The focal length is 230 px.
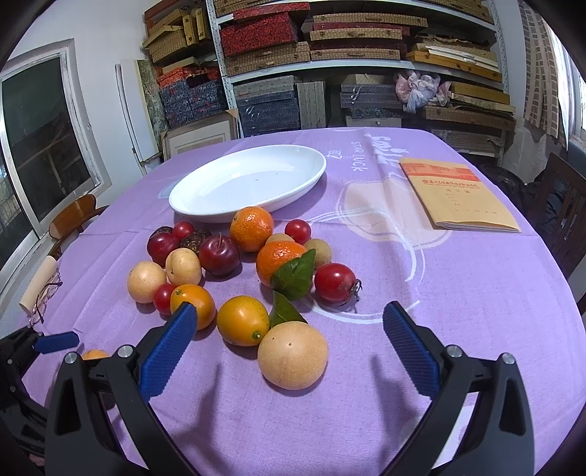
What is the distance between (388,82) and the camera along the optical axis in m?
1.069

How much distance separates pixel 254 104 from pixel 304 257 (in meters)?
1.433

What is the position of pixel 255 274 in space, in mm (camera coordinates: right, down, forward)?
(-34, 33, 215)

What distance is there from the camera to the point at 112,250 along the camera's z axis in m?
0.299

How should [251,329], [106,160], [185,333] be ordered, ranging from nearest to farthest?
[185,333] → [251,329] → [106,160]

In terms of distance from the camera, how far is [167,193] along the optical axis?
449 millimetres

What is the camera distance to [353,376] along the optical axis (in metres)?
0.126

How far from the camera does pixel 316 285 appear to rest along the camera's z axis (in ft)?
0.559

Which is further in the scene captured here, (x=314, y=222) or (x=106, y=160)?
(x=106, y=160)

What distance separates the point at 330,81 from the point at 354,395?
1563 millimetres

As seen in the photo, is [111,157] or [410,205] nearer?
[410,205]

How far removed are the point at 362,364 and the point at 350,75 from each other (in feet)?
4.805

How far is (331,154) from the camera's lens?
1.470 ft

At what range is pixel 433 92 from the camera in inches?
34.92

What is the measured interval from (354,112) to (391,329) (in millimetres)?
1380

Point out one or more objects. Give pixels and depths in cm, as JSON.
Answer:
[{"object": "plate", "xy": [249, 183], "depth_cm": 36.9}, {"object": "pale round fruit", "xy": [292, 356], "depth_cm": 11.8}, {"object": "tan booklet", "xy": [456, 194], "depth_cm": 25.9}]

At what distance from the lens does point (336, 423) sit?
4.05 inches

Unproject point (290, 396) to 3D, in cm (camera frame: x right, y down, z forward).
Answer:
(0.1, 10.3, 12.2)
